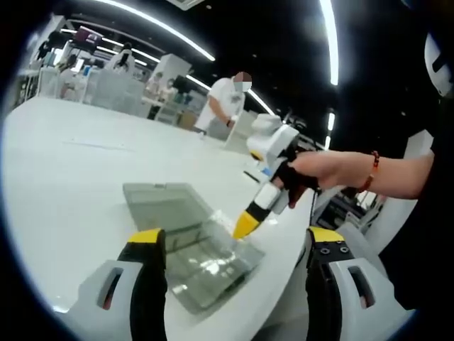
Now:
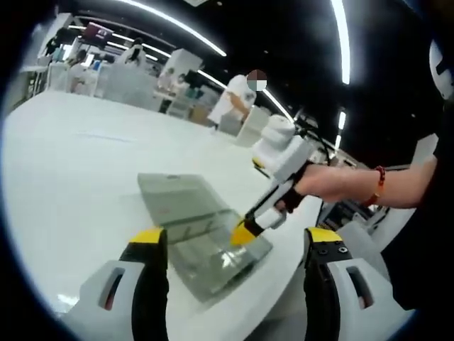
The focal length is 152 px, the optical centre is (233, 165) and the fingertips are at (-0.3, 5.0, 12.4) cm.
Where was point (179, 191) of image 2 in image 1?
[166, 201]
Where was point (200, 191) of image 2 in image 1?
[187, 200]
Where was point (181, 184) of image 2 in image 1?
[168, 193]
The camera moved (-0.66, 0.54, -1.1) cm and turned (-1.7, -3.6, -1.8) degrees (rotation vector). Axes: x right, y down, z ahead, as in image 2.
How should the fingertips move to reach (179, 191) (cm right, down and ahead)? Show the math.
Match in image 1: (166, 201)
Lens distortion: small
With the camera's turn undone = (166, 201) rotated by (1.7, 3.6, 1.8) degrees = (177, 194)
Shift in y = 194 - 191 = 3 px, too small to triangulate
Depth by eye ≈ 29.0 cm
Right of the camera ≈ -10.8 cm
Down from the camera ≈ 5.2 cm
Offset = (right, down, depth) - fingertips = (-10.8, 5.2, 29.0) - (-0.3, 5.0, 12.4) = (-10.5, 0.2, 16.6) cm
Between the fingers? no
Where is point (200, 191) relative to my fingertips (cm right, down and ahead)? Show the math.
Match in image 1: (187, 200)
Lens distortion: small
With the camera's turn undone = (187, 200) rotated by (1.7, 3.6, 1.8) degrees = (197, 193)
Shift in x = 197 - 200 = -3 px, too small to triangulate
Depth by eye ≈ 32.8 cm
Right of the camera ≈ -7.3 cm
Down from the camera ≈ 5.7 cm
Offset = (right, down, depth) - fingertips = (-7.3, 5.7, 32.8) - (-0.3, 5.0, 12.4) = (-7.0, 0.7, 20.4) cm
Between the fingers? no
